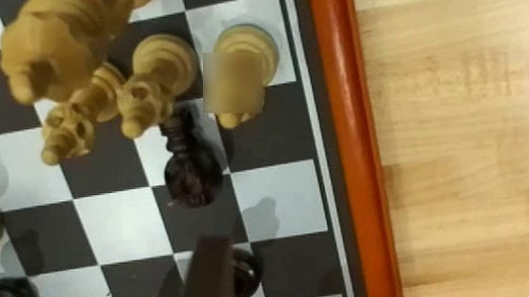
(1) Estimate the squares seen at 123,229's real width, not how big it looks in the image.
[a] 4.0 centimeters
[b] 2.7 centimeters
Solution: a
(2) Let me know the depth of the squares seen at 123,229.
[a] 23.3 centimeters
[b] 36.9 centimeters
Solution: b
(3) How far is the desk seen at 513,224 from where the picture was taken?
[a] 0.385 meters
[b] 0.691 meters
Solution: a
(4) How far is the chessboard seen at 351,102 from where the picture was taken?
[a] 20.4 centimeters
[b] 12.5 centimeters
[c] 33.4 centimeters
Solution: c
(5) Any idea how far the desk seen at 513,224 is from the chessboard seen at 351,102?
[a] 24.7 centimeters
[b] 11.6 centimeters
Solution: b
